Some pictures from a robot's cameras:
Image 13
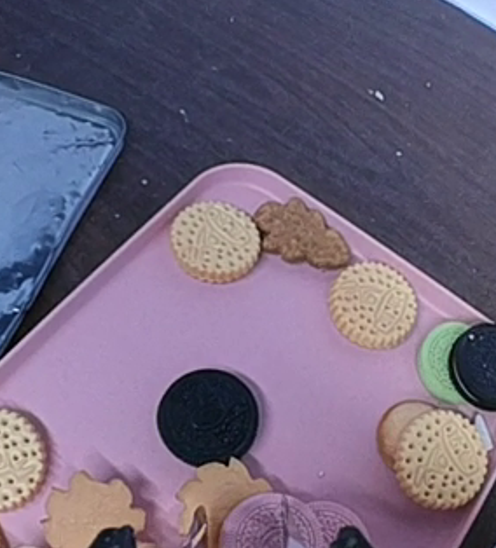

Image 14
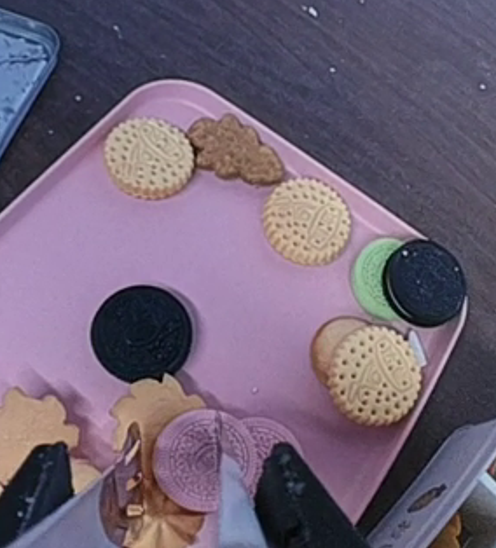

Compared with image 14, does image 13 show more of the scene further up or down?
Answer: up
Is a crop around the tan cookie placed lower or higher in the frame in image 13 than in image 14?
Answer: lower
